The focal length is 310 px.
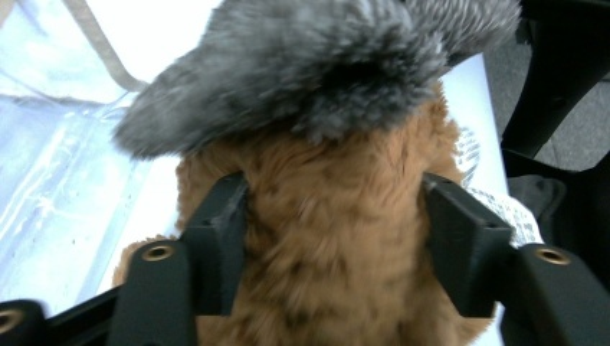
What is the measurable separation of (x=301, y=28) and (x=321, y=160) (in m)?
0.042

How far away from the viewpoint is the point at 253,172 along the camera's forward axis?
104mm

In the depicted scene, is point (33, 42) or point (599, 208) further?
point (33, 42)

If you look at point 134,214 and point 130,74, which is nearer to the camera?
point 130,74

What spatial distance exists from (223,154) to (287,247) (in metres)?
0.037

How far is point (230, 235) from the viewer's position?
0.253 ft

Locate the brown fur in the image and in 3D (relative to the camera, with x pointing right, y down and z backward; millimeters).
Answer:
(331, 253), at (9, 26, -103)

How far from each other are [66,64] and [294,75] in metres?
0.324

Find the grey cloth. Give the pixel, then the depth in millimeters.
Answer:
(317,65), 86 millimeters

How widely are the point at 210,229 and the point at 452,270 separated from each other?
0.061m

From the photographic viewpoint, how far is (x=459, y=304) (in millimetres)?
76

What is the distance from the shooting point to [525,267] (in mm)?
62

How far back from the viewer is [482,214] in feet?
0.242

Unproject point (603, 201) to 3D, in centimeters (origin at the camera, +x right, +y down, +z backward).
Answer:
(27.6, 2.6, -28.7)

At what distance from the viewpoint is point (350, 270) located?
103 millimetres

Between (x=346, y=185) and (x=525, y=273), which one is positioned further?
(x=346, y=185)

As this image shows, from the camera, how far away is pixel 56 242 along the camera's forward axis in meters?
0.226

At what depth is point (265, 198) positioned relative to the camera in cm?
9.8

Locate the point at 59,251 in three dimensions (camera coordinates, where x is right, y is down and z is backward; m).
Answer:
(-0.177, 0.057, -0.224)
